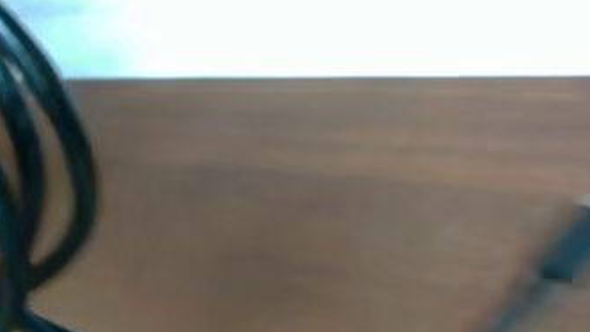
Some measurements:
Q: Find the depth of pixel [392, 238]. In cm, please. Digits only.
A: 53.2
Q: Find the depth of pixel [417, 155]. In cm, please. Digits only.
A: 58.9
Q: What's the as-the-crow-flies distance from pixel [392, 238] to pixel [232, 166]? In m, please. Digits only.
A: 0.209
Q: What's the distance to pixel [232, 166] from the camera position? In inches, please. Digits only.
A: 25.7
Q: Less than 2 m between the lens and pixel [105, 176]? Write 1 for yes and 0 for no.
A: 1
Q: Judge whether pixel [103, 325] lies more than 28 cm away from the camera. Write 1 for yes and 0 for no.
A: 1
